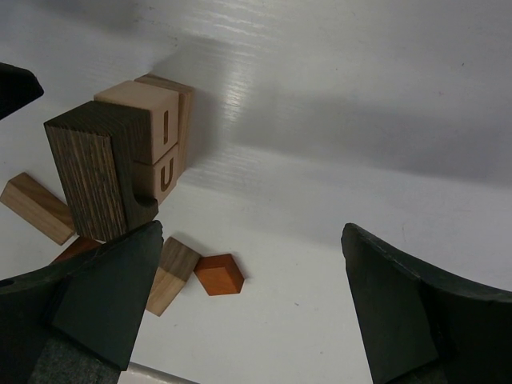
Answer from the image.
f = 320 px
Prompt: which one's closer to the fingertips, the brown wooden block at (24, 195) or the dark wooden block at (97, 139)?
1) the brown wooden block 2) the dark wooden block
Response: 2

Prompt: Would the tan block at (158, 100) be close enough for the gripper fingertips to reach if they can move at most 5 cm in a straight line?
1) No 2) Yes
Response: 1

